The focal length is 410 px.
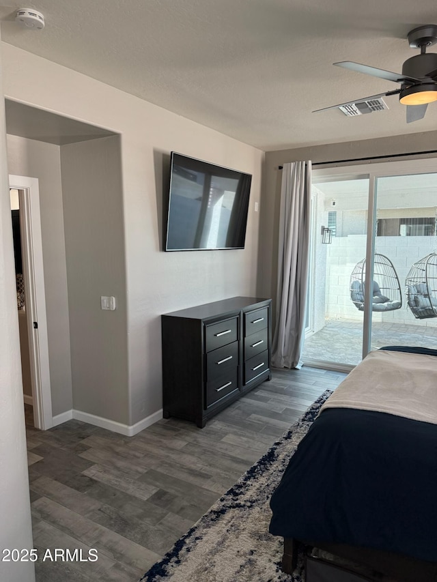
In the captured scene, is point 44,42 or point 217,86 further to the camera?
point 217,86

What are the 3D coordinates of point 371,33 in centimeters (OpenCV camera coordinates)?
(83, -140, 223)

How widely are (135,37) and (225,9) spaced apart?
0.57 metres

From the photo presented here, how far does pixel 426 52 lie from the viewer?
252 centimetres

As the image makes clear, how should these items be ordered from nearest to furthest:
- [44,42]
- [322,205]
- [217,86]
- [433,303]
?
1. [44,42]
2. [217,86]
3. [433,303]
4. [322,205]

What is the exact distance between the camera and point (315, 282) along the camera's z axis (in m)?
5.39

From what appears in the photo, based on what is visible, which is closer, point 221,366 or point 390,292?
point 221,366

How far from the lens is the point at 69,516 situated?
237 centimetres

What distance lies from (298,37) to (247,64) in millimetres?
417

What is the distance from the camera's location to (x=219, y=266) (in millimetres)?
4398

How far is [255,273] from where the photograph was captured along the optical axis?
5.19 meters

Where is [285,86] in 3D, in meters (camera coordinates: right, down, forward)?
(0.48, -1.48, 2.98)

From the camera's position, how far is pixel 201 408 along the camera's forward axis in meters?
3.44

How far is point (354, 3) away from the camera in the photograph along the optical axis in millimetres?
1953

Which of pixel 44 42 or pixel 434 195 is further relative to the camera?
pixel 434 195

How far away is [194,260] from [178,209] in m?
0.61

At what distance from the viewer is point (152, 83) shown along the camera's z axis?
116 inches

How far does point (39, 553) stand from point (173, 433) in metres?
1.40

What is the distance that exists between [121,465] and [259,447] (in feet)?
3.38

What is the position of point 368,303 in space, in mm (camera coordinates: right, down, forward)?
(1722, 149, 4715)

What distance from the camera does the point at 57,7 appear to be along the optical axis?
6.53 ft

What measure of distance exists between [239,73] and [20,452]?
2554 millimetres

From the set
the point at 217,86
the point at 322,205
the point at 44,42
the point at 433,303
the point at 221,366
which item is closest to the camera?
the point at 44,42
